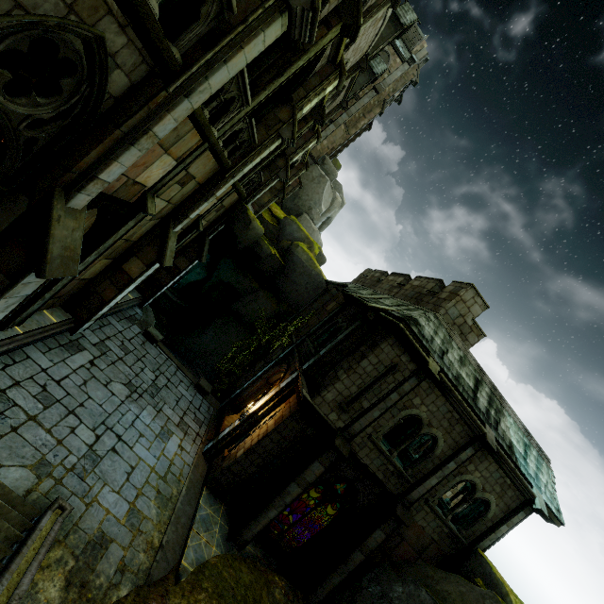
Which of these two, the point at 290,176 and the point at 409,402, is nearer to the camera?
the point at 409,402

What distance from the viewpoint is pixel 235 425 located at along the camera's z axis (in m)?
13.2

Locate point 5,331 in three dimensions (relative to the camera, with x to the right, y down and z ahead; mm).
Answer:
(-8615, 863, 8766)

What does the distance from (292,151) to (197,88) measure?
1237 centimetres

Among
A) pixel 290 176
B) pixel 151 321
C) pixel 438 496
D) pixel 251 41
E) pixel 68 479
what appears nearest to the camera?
pixel 251 41

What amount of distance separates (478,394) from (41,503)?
1429 centimetres

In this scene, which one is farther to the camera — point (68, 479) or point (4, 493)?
point (68, 479)

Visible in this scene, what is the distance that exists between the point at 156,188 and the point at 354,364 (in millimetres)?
8619

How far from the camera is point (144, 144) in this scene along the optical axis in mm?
5758

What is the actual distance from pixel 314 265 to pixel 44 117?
19796 millimetres

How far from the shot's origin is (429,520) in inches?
480

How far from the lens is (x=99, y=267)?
1088 centimetres

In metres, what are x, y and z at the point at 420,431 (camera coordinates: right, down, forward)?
(4.51, 4.94, 11.49)

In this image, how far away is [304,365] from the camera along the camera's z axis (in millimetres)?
13320

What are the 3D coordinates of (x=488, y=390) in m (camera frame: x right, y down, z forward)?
(7.86, 3.72, 12.73)

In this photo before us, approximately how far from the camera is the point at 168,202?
407 inches

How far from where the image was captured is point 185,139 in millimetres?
7691

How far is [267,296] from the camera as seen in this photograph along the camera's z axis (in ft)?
74.8

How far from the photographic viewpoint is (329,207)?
3581 cm

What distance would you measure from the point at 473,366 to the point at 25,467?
586 inches

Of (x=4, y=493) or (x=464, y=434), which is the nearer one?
(x=4, y=493)

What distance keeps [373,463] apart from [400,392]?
302 centimetres

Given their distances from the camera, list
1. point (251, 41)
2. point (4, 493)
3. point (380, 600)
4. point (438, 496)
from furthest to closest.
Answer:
point (438, 496)
point (380, 600)
point (4, 493)
point (251, 41)
